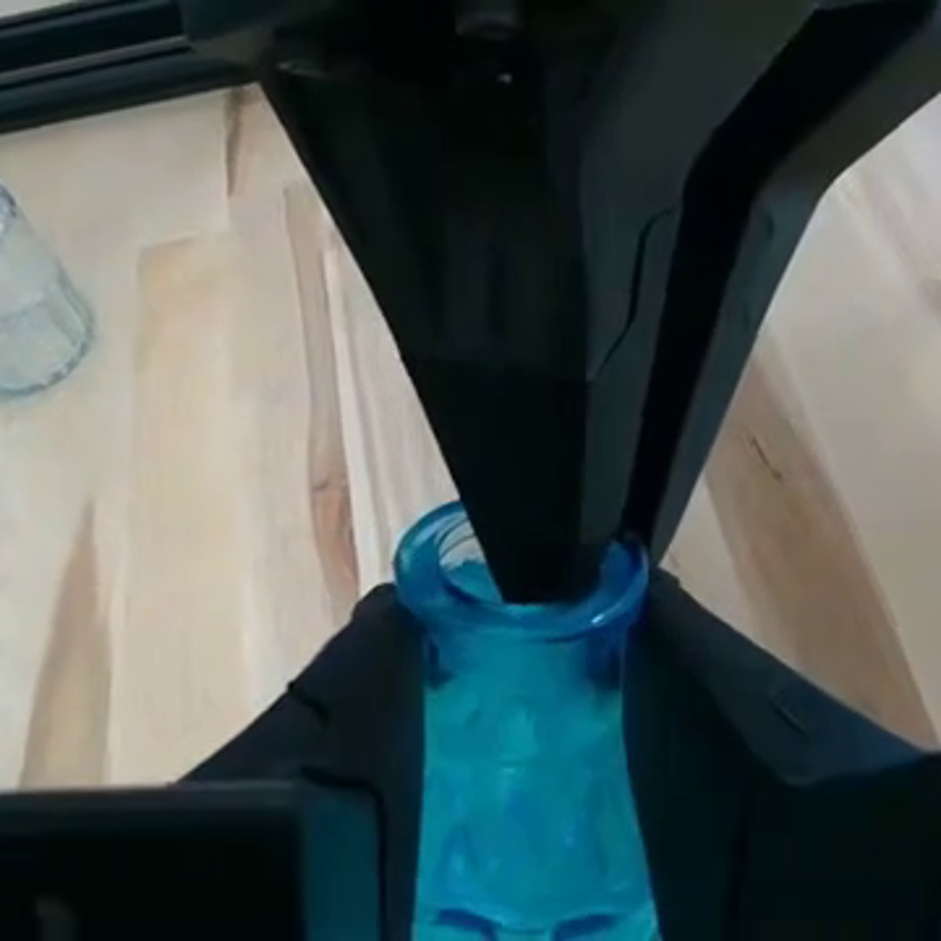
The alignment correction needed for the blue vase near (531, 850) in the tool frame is 0 inches right and 1 inch down.
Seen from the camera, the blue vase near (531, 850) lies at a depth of 4 inches.
